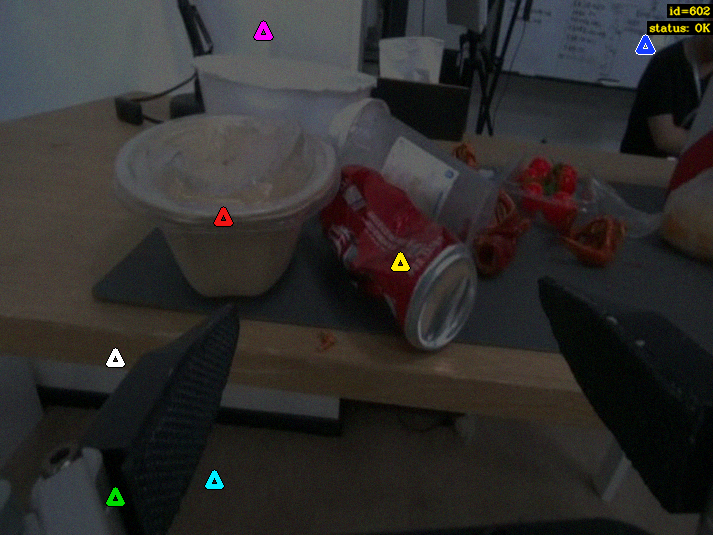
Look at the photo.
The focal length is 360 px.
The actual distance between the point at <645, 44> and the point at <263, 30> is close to 2839mm.
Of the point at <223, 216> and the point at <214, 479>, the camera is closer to the point at <223, 216>.
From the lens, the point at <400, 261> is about 212mm away.
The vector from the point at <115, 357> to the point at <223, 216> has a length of 118mm.
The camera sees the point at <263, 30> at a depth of 748mm.
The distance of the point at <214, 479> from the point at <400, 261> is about 1029mm.
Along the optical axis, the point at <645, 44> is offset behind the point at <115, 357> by 2186mm.
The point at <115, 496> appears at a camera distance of 66mm.
